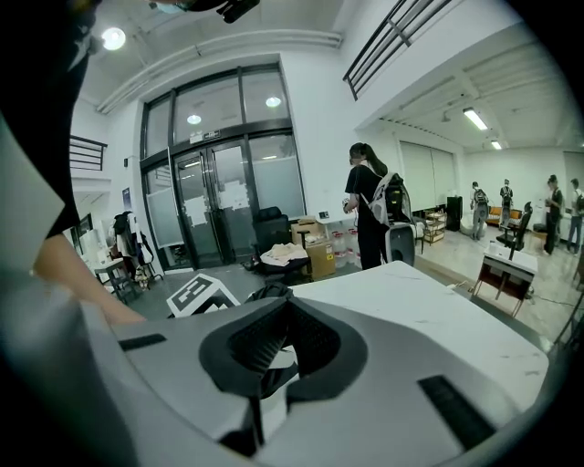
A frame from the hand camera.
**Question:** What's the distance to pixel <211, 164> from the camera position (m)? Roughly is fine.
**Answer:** 2.32

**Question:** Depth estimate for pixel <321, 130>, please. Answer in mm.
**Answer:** 2196

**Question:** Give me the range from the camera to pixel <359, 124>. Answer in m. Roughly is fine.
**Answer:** 2.05

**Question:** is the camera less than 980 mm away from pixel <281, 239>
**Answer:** no

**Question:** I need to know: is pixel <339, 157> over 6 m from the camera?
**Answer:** no

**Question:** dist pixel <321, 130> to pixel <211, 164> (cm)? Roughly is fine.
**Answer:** 220

